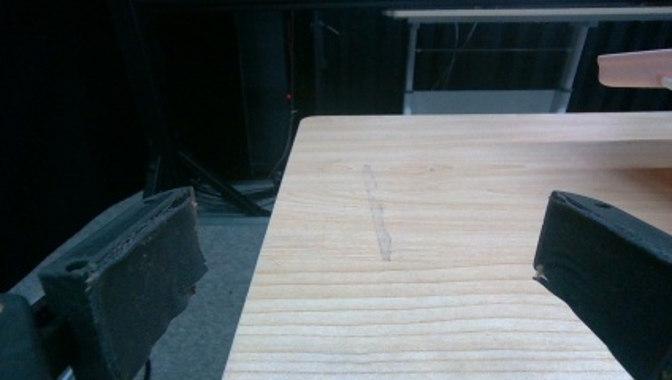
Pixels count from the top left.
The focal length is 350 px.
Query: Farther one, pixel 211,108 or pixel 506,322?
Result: pixel 211,108
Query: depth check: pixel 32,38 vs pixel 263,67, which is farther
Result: pixel 263,67
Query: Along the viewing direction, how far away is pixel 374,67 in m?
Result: 1.24
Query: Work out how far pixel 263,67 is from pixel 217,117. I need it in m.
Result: 0.26
